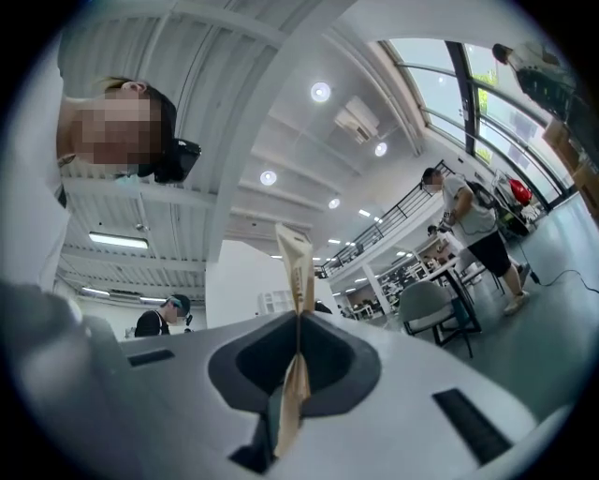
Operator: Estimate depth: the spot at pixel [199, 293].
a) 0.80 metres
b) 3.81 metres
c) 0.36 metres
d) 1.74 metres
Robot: b
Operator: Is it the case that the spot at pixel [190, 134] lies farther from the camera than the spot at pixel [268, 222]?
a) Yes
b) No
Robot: b
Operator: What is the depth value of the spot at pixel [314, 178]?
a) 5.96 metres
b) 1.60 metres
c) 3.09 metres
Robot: a
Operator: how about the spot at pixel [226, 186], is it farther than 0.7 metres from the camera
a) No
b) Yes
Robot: b
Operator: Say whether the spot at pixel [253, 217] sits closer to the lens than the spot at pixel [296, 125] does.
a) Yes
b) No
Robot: b
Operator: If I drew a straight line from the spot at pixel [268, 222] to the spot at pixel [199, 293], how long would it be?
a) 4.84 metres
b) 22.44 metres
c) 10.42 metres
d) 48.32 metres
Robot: a
